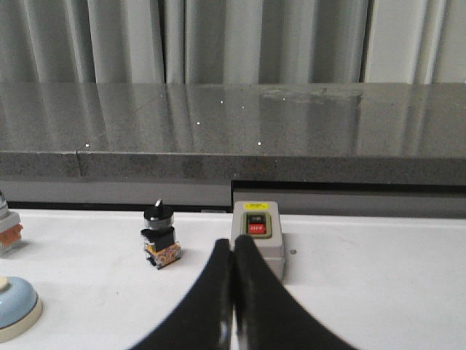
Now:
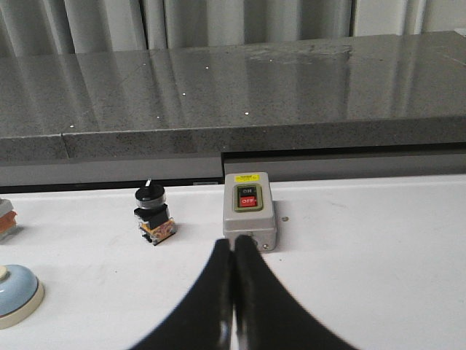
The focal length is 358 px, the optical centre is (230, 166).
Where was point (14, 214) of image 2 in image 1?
[21, 227]
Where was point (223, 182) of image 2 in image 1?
[231, 211]
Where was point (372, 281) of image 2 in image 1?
[383, 320]
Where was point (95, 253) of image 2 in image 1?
[97, 272]
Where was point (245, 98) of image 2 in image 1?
[258, 131]
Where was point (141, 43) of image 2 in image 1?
[160, 77]
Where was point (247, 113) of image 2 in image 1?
[259, 143]
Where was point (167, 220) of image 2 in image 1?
[173, 244]
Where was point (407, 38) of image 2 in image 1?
[418, 87]
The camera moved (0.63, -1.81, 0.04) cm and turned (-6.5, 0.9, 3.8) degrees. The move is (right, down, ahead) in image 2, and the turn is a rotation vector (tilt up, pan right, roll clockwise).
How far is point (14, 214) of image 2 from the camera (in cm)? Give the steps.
Same point in image 1: (21, 227)
Lens distortion: small
Corrected for the turn = (21, 227) rotated by (6.5, -0.9, -3.8) degrees = (20, 200)
Parallax in y = 200 - 214 = -14 px
Pixels from centre = 200 - 166 = 34 px
Depth = (focal length · move down - pixels from centre · move ahead) / parallax = (358 · (-1.81) - 34 · 0.04) / (-14) = (-647.98 - 1.36) / (-14) = -649.34 / (-14) = 46.4 cm
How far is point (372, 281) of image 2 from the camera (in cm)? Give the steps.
Same point in image 1: (383, 320)
Lens distortion: small
Corrected for the turn = (383, 320) rotated by (6.5, -0.9, -3.8) degrees = (379, 263)
Parallax in y = 263 - 281 = -18 px
Pixels from centre = 263 - 166 = 97 px
Depth = (focal length · move down - pixels from centre · move ahead) / parallax = (358 · (-1.81) - 97 · 0.04) / (-18) = (-647.98 - 3.88) / (-18) = -651.86 / (-18) = 36.2 cm
